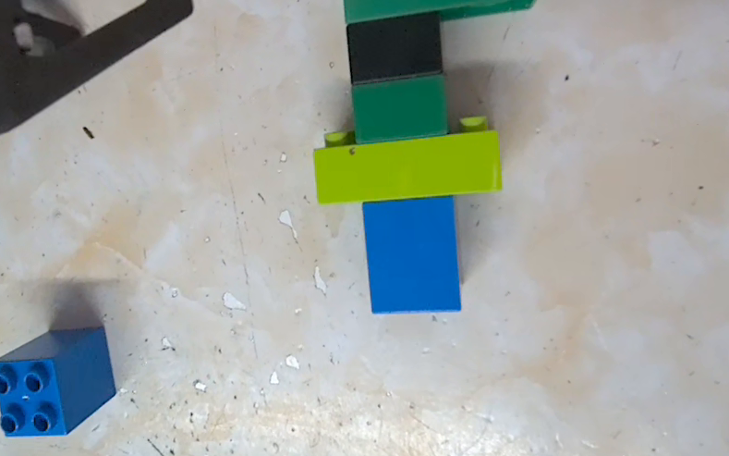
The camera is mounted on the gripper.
The point at (351,34) lies at roughly 214 millimetres from the camera.
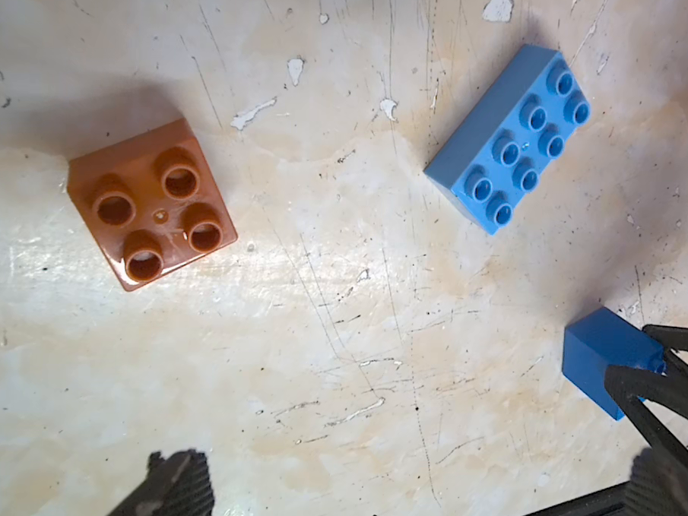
The point at (232,436) lies at roughly 208 millimetres from the camera.
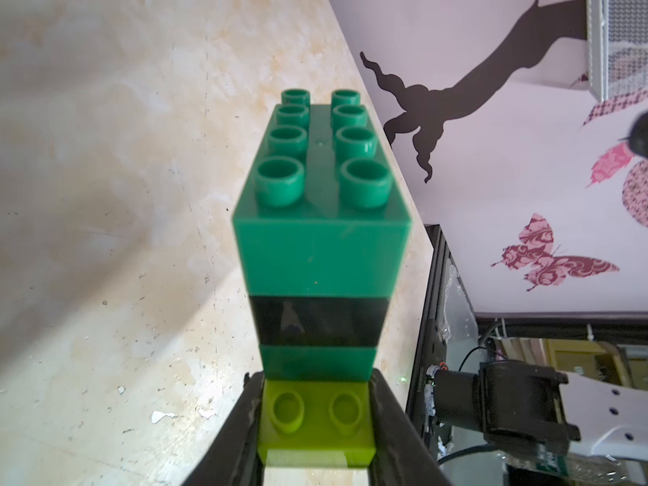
The point at (344,438) lies at roughly 76 millimetres from the camera.
